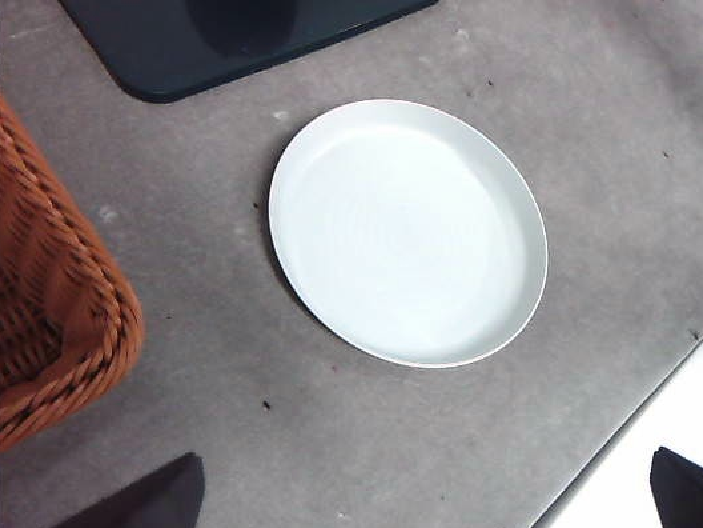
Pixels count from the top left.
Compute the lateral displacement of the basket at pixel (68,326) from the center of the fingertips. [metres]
Looks like 0.172 m left.
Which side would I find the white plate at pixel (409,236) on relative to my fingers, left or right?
Left.
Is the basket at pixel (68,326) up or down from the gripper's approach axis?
In the gripper frame, pointing straight at the basket at pixel (68,326) requires the gripper to move down.
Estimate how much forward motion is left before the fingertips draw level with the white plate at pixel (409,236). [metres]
The white plate at pixel (409,236) is 0.288 m ahead.
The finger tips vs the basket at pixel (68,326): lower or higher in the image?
The finger tips are lower in the image.
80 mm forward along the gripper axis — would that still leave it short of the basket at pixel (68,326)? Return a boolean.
True
